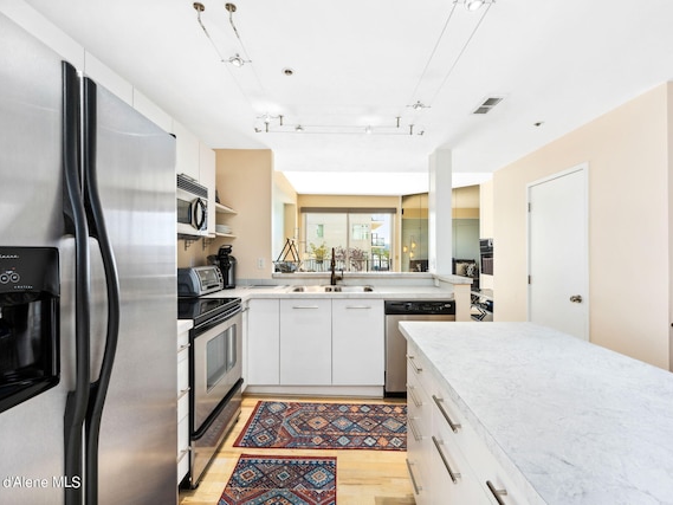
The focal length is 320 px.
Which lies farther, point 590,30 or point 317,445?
point 317,445

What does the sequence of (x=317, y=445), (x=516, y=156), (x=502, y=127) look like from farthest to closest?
(x=516, y=156) > (x=502, y=127) > (x=317, y=445)

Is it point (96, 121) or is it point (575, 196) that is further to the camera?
point (575, 196)

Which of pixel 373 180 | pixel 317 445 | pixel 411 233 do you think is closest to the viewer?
pixel 317 445

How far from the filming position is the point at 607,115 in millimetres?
2494

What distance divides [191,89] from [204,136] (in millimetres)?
896

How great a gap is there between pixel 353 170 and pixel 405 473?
11.1 ft

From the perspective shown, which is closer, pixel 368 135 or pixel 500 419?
pixel 500 419

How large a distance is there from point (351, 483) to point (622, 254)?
8.28 feet

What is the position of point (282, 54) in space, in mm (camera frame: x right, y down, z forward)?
(-303, -1101, 1764)

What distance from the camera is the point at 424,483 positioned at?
1302 mm

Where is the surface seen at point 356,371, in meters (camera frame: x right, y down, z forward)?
(0.17, 1.03, 2.72)

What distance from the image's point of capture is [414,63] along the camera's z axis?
1.83 meters

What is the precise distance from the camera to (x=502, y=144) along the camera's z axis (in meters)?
3.25

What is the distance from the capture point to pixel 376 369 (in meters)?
2.71

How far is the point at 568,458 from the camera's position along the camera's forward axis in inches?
23.5

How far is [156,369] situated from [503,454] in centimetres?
106

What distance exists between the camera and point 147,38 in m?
1.61

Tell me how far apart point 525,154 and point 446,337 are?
3.11 metres

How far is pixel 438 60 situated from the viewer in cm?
181

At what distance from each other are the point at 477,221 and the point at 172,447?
6.30 metres

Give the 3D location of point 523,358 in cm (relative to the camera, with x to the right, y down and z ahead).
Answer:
(67, 38, 112)

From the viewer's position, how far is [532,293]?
3509 mm
